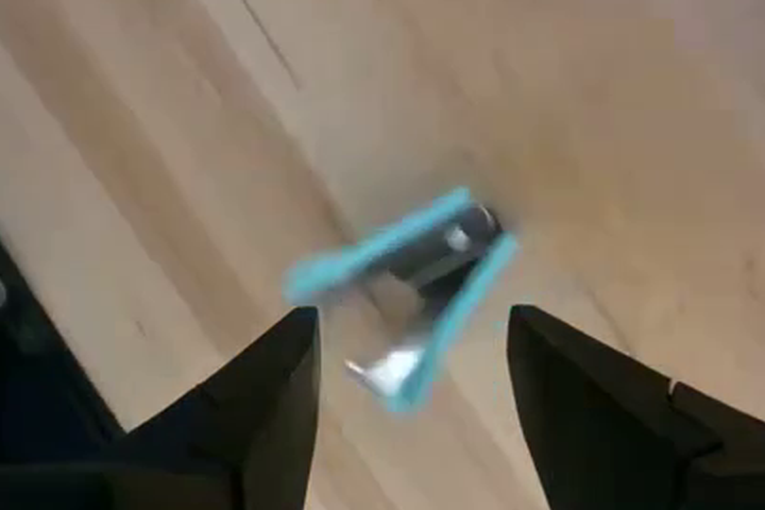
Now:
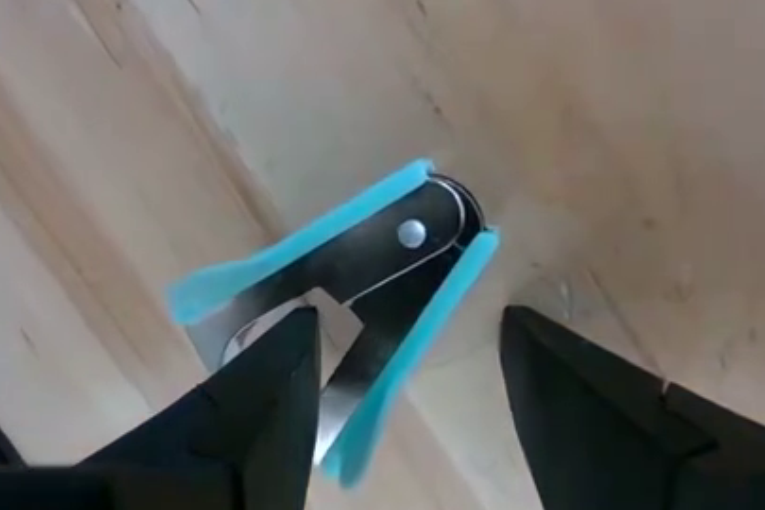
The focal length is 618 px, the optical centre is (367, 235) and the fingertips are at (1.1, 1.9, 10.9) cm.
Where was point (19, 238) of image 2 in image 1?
[142, 246]
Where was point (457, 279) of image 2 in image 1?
[484, 270]
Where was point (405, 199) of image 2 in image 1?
[451, 216]
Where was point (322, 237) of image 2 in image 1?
[392, 241]
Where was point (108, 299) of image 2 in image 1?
[212, 293]
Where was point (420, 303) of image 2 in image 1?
[454, 287]
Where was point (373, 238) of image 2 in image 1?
[429, 242]
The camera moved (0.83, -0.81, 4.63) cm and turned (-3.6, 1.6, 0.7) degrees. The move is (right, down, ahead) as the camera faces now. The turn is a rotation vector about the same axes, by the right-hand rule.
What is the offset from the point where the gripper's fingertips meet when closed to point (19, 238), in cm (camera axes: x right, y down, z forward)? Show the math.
Same point in image 1: (142, 246)
Lens distortion: small
Without the rotation = (142, 246) rotated by (3.6, -1.6, -0.7) degrees = (122, 210)
Shift in x = 122 − 19 = 103 px
Pixels from centre = 122 − 367 = -245 px
Depth = (focal length × move right − pixels from centre × move ahead) / shift = (618 × 0.83 − (-245) × 4.63) / 103 = (512.94 − (-1134.35)) / 103 = 1647.29 / 103 = 16.0 cm
Right of the camera = (x − centre x) × depth / focal length = (19 − 367) × 16.0 / 618 = -9.0 cm
Down from the camera = (y − centre y) × depth / focal length = (238 − 235) × 16.0 / 618 = 0.1 cm
Offset = (right, down, depth) − fingertips = (-9.0, 0.1, 16.0) − (1.1, 1.9, 10.9) = (-10.1, -1.8, 5.1) cm
Would closing now pinch that exact spot? no
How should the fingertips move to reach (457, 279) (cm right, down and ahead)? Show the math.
Same point in image 1: (484, 270)
Lens distortion: small
Without the rotation = (484, 270) rotated by (3.6, -1.6, -0.7) degrees = (466, 230)
Shift in y = 230 − 279 = -49 px
Pixels from centre = 230 − 235 = -5 px
Depth = (focal length × move down − pixels from centre × move ahead) / shift = (618 × (-0.81) − (-5) × 4.63) / (-49) = (-500.58 − (-23.15)) / (-49) = -477.43 / (-49) = 9.7 cm
Right of the camera = (x − centre x) × depth / focal length = (457 − 367) × 9.7 / 618 = 1.4 cm
Down from the camera = (y − centre y) × depth / focal length = (279 − 235) × 9.7 / 618 = 0.7 cm
Offset = (right, down, depth) − fingertips = (1.4, 0.7, 9.7) − (1.1, 1.9, 10.9) = (0.3, -1.2, -1.2) cm
Would closing now pinch that exact spot? maybe
